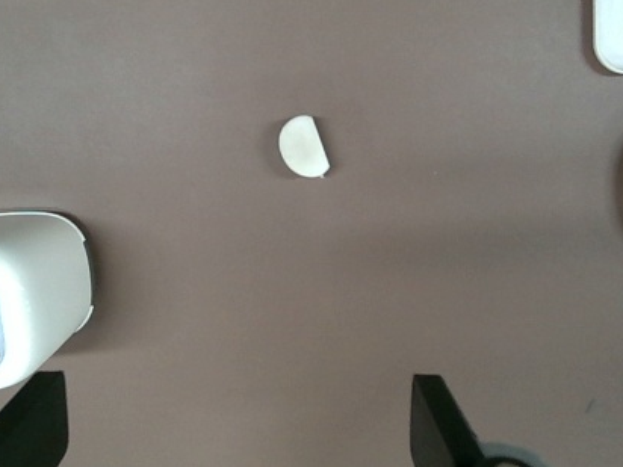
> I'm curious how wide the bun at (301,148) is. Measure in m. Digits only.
0.045
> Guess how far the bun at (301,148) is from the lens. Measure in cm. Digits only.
58.4
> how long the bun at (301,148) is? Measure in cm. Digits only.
6.3
